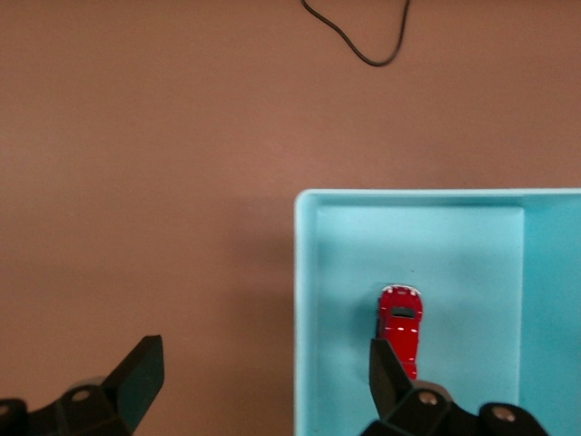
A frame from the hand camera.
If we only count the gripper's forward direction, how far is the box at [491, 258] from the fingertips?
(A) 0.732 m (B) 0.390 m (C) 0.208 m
C
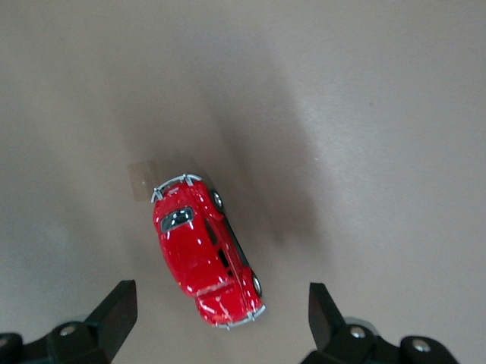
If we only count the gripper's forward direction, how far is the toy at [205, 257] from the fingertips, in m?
0.017 m
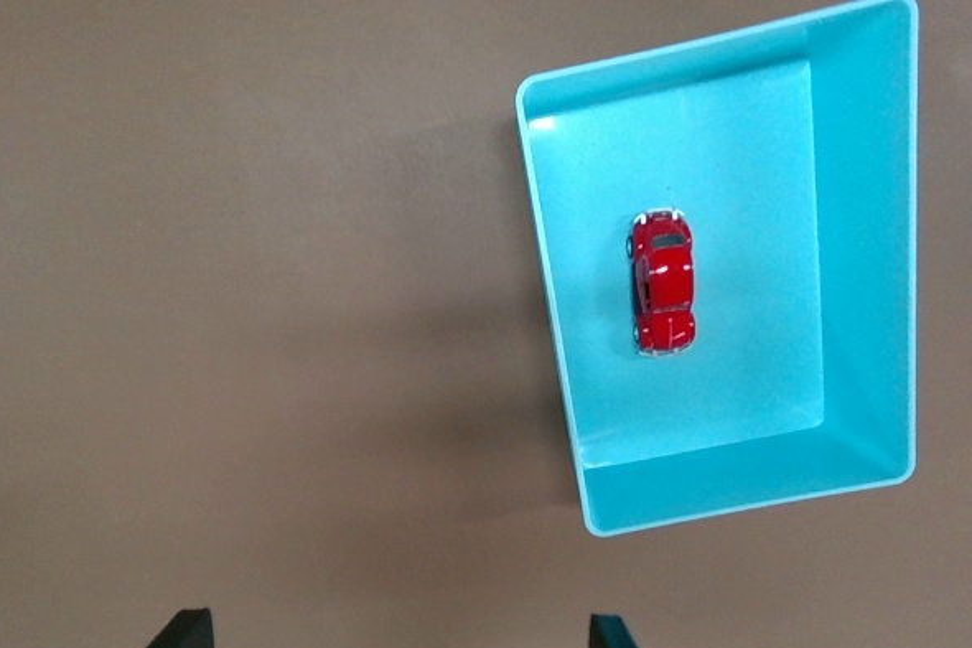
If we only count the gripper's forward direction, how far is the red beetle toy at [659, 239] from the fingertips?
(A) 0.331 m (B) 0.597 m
A
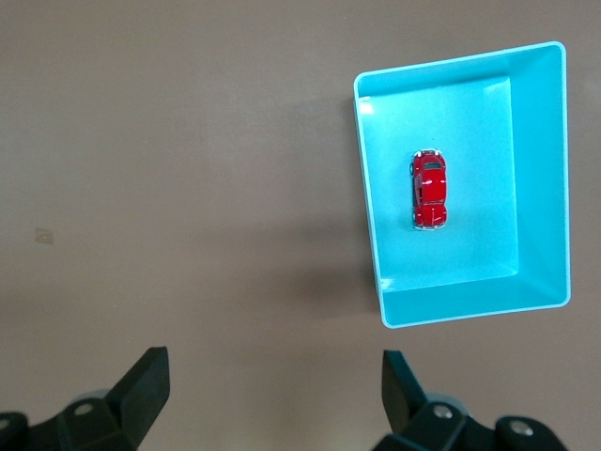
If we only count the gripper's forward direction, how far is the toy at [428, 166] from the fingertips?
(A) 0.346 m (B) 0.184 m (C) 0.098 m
A
